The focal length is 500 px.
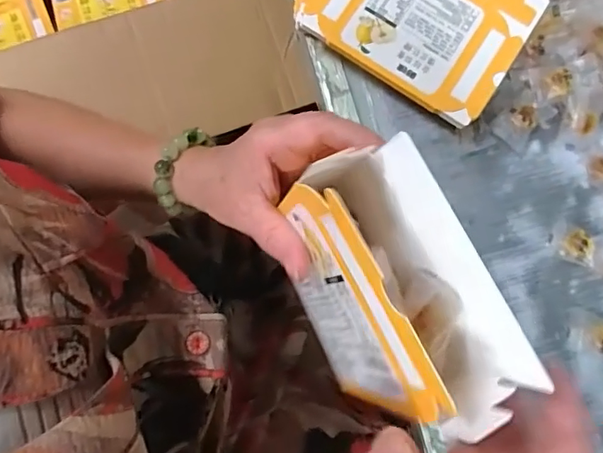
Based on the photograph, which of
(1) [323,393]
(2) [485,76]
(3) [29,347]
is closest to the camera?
(3) [29,347]

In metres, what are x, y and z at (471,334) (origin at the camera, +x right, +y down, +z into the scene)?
(0.069, 0.043, 0.206)

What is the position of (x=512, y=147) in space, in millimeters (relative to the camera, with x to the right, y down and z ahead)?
(181, -68, 418)

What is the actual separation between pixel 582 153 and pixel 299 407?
0.336 meters

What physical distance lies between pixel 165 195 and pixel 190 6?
372 millimetres

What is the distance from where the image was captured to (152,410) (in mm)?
291

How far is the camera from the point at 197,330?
0.292 m

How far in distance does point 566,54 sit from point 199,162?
0.336 m

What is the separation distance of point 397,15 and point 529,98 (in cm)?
13.9

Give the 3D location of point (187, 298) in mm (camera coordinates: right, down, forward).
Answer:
(-64, 39, 293)

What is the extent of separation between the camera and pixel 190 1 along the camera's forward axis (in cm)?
56.9

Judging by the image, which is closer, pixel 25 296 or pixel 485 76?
pixel 25 296

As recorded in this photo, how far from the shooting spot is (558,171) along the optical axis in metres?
0.423

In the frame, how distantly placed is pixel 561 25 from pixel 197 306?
368 mm

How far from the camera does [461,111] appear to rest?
1.305 feet

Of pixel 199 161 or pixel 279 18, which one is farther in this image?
pixel 279 18

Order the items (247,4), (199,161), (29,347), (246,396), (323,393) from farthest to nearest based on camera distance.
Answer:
(247,4) → (323,393) → (246,396) → (199,161) → (29,347)

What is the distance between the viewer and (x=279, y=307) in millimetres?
533

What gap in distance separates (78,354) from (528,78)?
391mm

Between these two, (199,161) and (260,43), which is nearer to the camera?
(199,161)

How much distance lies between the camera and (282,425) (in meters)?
0.455

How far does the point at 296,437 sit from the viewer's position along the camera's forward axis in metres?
0.456

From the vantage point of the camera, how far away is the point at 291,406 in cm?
46.8
